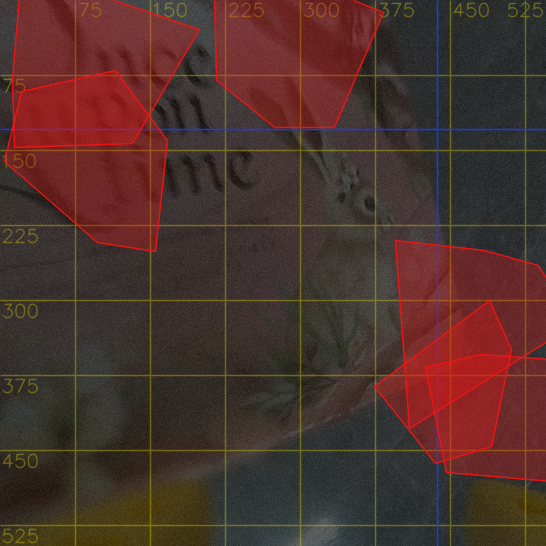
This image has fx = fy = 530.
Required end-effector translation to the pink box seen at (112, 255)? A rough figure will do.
Left: 53 millimetres, up: 30 millimetres, forward: 45 millimetres.
